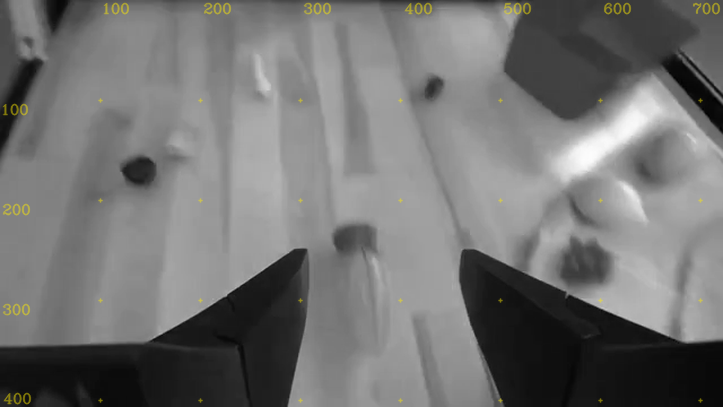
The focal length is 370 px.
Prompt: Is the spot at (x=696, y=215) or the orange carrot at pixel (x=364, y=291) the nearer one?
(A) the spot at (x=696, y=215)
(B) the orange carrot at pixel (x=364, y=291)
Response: B

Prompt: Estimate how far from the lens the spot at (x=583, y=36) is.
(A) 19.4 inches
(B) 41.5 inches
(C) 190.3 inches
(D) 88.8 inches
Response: A

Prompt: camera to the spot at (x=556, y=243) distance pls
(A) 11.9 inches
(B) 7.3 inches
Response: A

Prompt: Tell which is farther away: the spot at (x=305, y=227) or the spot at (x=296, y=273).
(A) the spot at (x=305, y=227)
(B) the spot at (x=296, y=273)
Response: A

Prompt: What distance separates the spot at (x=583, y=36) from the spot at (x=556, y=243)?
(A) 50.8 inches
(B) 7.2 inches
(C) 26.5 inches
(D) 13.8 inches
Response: D

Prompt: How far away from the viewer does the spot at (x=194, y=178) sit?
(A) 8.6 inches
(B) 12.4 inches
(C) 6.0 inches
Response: B

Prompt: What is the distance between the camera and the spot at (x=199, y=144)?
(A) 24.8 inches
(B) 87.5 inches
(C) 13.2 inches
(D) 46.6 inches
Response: C

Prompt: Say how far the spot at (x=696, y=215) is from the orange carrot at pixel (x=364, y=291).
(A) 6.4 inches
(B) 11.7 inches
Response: B

